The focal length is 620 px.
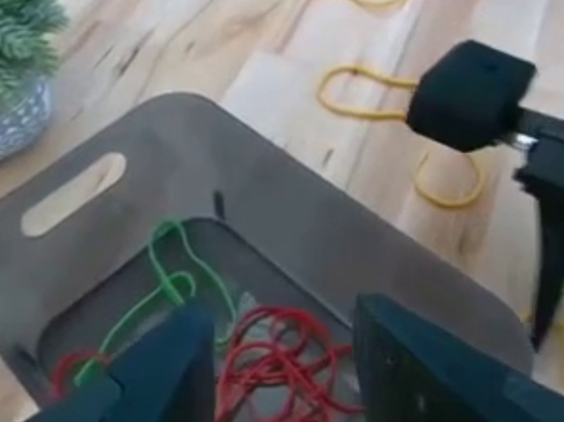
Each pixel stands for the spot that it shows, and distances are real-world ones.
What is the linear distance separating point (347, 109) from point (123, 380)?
33.4 cm

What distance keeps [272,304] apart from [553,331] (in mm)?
131

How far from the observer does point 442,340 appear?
3.41 inches

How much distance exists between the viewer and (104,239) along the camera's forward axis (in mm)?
318

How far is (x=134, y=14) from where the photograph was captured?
46.7 cm

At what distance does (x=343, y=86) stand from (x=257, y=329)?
0.180 meters

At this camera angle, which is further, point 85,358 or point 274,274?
point 274,274

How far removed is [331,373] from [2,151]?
0.233 meters

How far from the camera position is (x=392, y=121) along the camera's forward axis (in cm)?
38.2

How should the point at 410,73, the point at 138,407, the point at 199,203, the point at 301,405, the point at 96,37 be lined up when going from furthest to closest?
1. the point at 96,37
2. the point at 410,73
3. the point at 199,203
4. the point at 301,405
5. the point at 138,407

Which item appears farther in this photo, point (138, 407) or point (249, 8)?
point (249, 8)

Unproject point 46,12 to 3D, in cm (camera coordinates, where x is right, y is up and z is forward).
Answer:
(-13.1, 11.0, 33.4)

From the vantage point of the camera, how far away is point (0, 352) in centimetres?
26.0

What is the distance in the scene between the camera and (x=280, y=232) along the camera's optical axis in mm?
307

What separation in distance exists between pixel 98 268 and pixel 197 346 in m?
0.256

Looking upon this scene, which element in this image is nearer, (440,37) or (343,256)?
(343,256)

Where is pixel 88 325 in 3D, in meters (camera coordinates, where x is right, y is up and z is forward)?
(-0.097, -0.057, 0.303)

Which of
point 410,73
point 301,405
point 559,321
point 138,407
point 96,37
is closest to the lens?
point 138,407

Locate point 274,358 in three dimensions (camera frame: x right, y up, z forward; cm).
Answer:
(-0.4, -6.8, 28.9)

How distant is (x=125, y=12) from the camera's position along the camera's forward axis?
1.542 feet

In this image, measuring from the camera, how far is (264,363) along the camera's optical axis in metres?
0.287

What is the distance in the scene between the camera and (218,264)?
32.3 centimetres

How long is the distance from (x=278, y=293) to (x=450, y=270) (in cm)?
10.9
